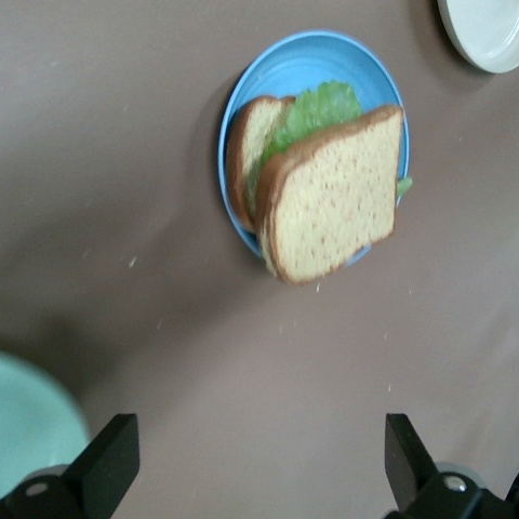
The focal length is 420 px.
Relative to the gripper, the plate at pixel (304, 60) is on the right.
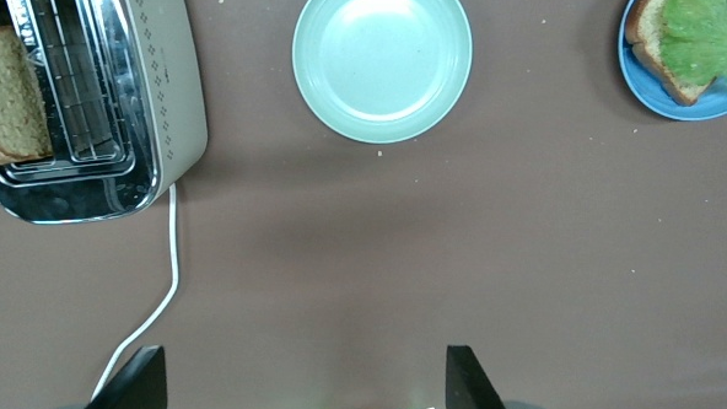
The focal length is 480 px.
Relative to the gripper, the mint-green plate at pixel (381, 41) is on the right.
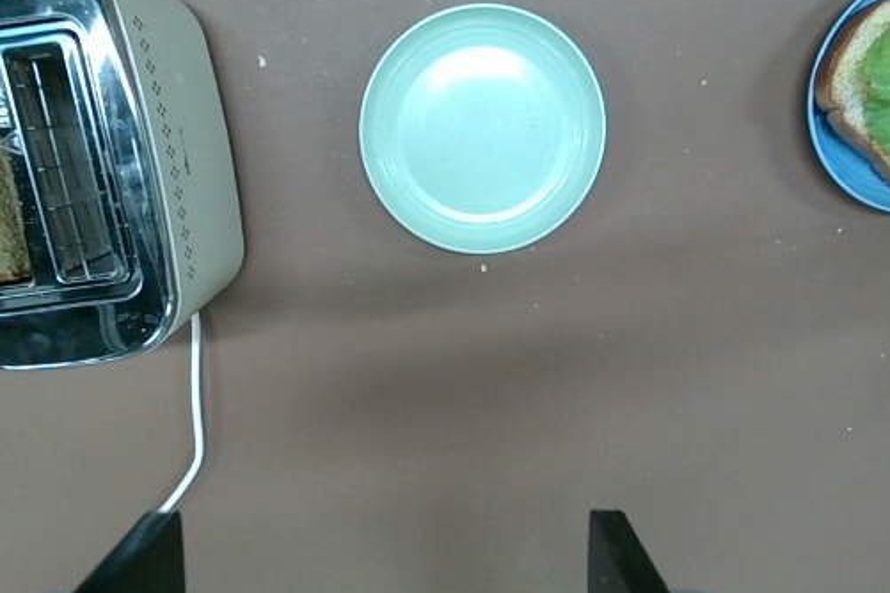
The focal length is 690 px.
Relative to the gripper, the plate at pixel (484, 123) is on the right.
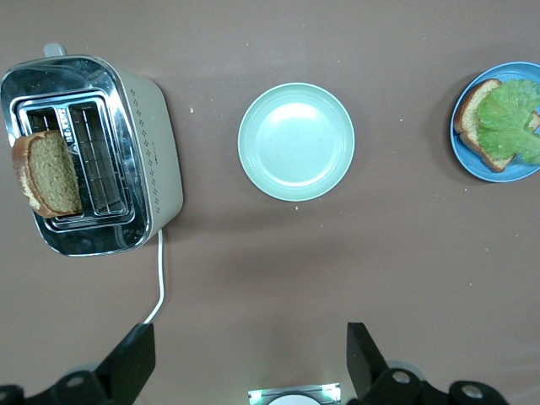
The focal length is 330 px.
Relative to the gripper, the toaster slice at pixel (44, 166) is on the left.
